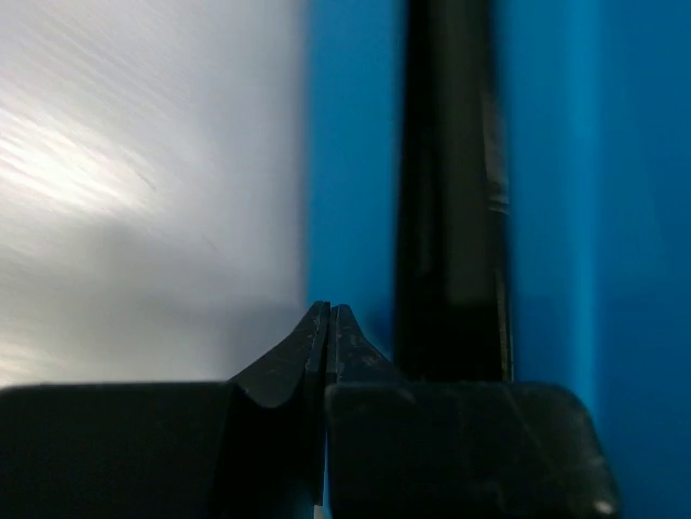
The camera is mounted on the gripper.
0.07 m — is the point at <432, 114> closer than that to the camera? no
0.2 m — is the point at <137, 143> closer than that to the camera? yes
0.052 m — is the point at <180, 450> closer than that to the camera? yes
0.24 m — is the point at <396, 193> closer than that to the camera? yes
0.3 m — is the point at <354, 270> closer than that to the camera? yes
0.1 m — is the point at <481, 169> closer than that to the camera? no
